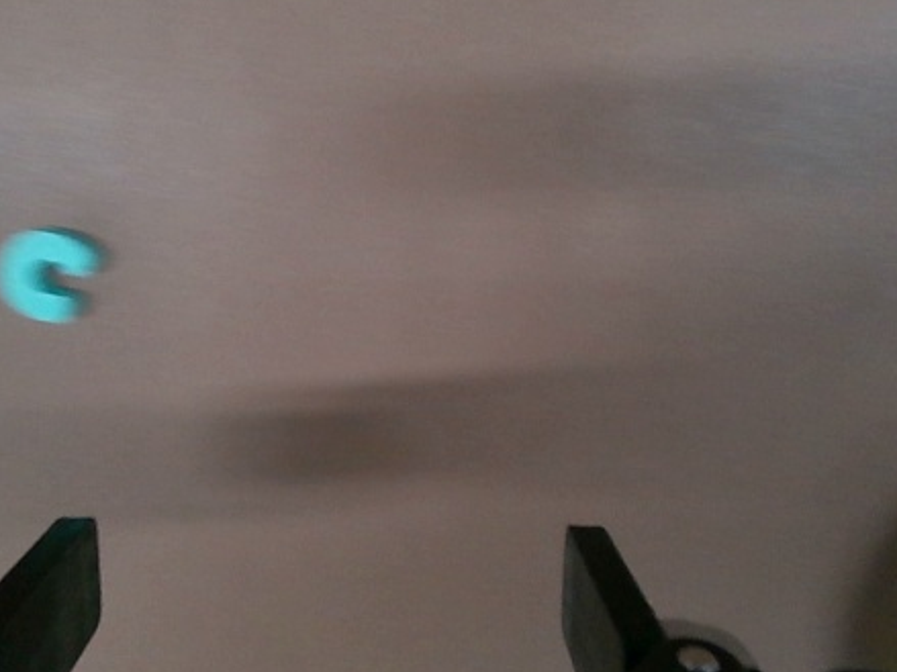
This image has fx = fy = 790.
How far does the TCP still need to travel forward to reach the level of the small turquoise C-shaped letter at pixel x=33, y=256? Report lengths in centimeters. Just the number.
5.9
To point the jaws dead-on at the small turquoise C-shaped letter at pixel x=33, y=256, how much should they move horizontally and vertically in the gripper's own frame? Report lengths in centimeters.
left: 8.6, then up: 5.9
